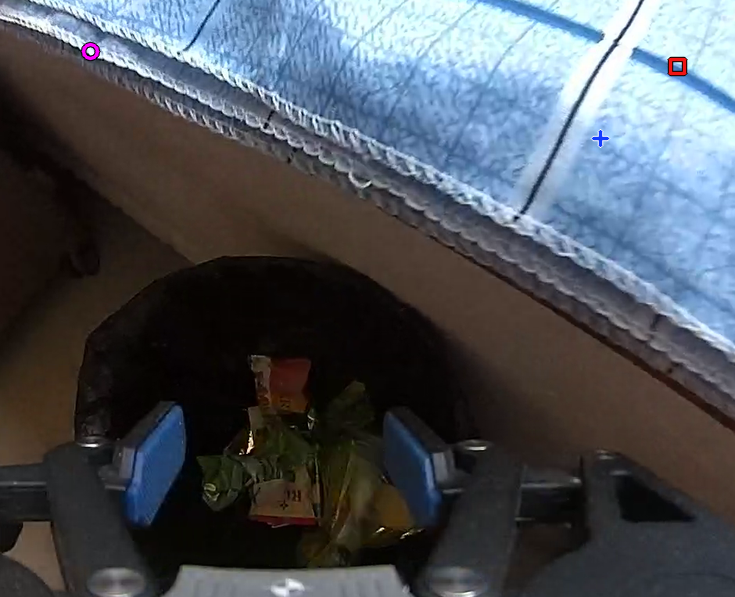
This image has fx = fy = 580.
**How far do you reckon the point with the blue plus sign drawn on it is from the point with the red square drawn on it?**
3.8 centimeters

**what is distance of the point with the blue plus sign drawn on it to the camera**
11.8 centimeters

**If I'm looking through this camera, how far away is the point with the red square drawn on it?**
12.6 centimeters

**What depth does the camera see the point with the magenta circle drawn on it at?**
16.7 centimeters

